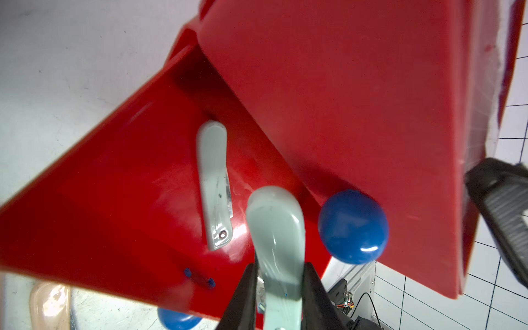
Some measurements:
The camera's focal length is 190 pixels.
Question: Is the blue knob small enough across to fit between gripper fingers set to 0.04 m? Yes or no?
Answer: yes

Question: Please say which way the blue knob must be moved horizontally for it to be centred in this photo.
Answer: left

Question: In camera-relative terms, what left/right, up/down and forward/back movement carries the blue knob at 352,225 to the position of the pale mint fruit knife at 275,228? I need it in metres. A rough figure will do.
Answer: left: 0.03, down: 0.00, forward: 0.01

